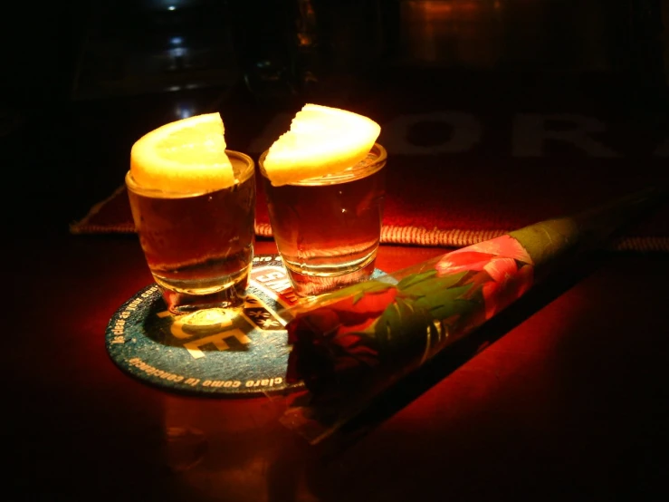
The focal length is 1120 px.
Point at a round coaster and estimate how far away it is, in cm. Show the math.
Location: (209, 339)
Edge pixels: (109, 352), (380, 271)
Size in the image = sqrt((380 - 109)^2 + (352 - 271)^2) = 283 px
True size ≈ 10.2 cm
Depth = focal length * true size / size in the image = 1120 * 10.2 / 283 = 40.4 cm
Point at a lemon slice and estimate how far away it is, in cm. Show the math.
Location: (320, 144)
Edge pixels: (263, 167), (376, 122)
Size in the image = sqrt((376 - 263)^2 + (167 - 122)^2) = 122 px
True size ≈ 4.3 cm
Depth = focal length * true size / size in the image = 1120 * 4.3 / 122 = 39.5 cm
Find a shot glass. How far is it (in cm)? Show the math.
Location: (198, 239)
Edge pixels: (189, 312), (225, 150)
Size in the image = sqrt((225 - 189)^2 + (312 - 150)^2) = 166 px
True size ≈ 5.9 cm
Depth = focal length * true size / size in the image = 1120 * 5.9 / 166 = 39.8 cm
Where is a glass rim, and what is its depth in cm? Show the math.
Location: (194, 193)
Edge pixels: (129, 189), (254, 167)
Size in the image = sqrt((254 - 129)^2 + (189 - 167)^2) = 127 px
True size ≈ 4.6 cm
Depth = focal length * true size / size in the image = 1120 * 4.6 / 127 = 40.6 cm
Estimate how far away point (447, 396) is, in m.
0.37
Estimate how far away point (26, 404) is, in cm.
38.1
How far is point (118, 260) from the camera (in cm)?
48.5
